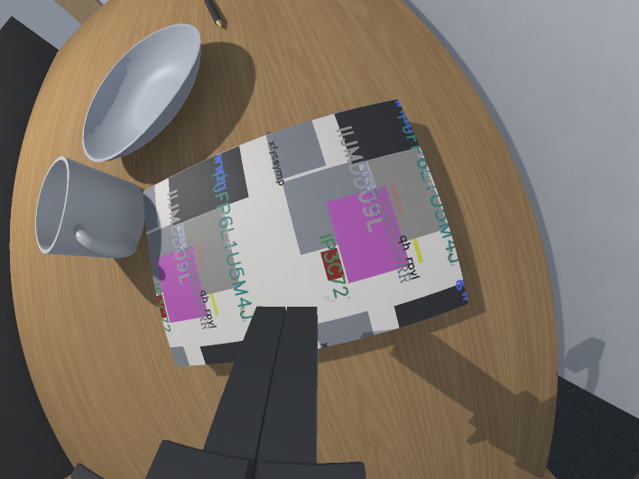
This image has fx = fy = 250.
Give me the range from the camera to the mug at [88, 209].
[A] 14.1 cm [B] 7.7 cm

[A] 14.1 cm

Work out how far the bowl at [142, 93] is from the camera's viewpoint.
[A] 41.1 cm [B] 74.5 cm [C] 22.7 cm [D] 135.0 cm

[C] 22.7 cm

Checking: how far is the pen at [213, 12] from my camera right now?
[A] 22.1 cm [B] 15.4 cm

[A] 22.1 cm

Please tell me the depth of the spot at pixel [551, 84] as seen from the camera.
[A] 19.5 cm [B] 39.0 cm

[A] 19.5 cm

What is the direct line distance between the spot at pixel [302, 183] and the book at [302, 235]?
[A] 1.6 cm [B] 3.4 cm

[B] 3.4 cm

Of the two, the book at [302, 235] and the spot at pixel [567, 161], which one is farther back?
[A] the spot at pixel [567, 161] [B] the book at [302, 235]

[A] the spot at pixel [567, 161]

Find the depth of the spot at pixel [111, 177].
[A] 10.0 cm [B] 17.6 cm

[B] 17.6 cm

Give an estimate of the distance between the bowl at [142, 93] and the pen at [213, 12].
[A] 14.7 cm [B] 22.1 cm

[A] 14.7 cm

